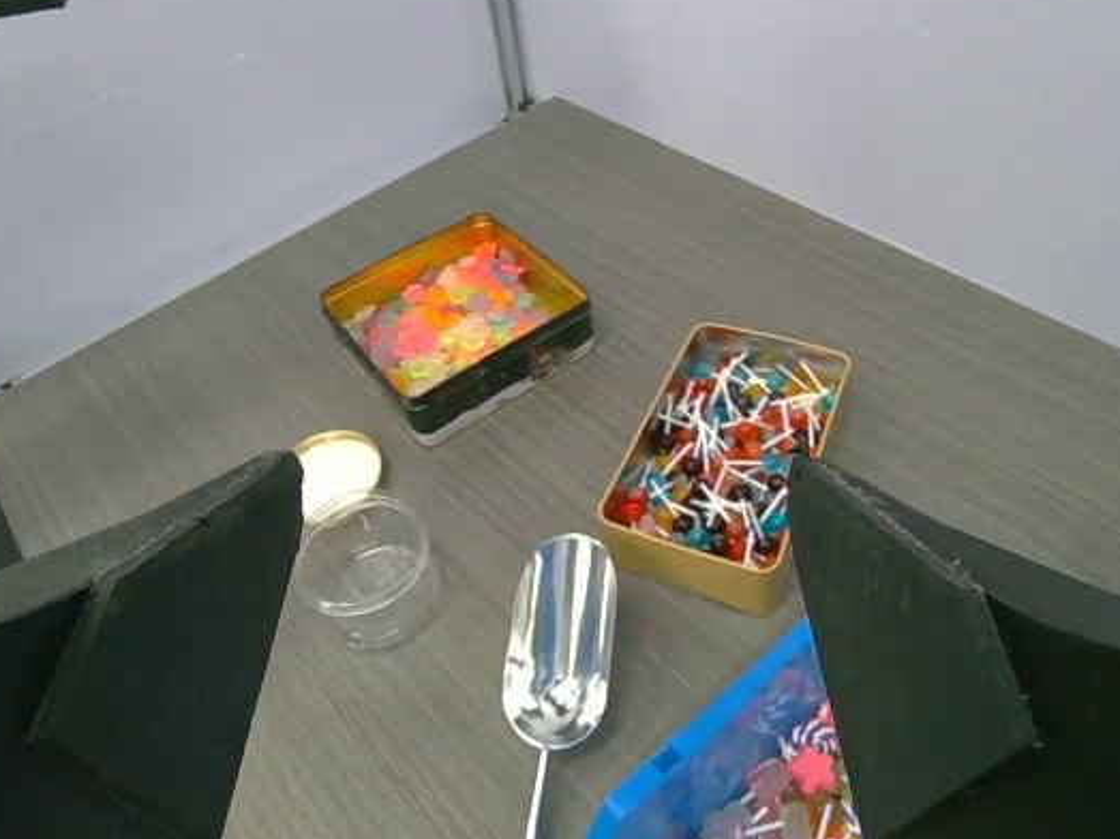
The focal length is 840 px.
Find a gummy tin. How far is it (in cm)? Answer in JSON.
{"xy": [512, 369], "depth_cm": 64.6}
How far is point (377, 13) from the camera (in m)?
0.884
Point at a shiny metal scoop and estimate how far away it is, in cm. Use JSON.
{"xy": [555, 694], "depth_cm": 45.5}
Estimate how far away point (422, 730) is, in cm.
48.4
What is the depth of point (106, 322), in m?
0.863
